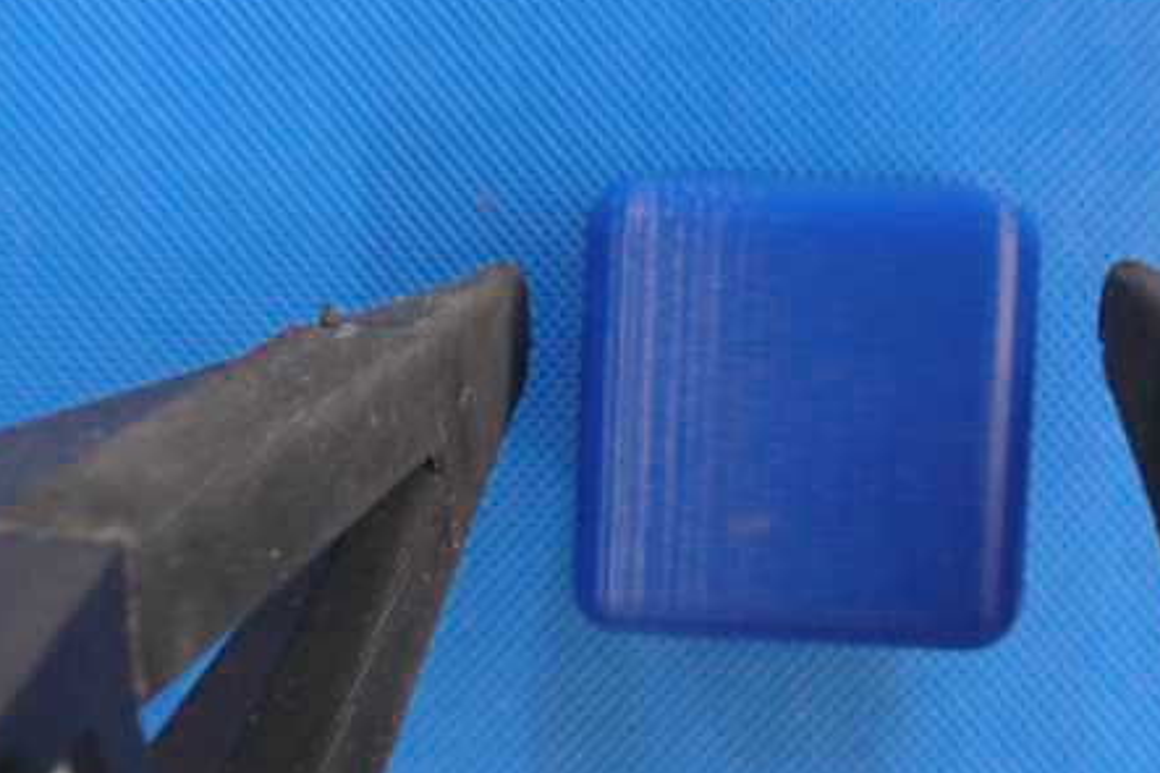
In reality, the blue block is 0.040 m wide.
Seen from the camera, the blue block lies at a depth of 0.147 m.
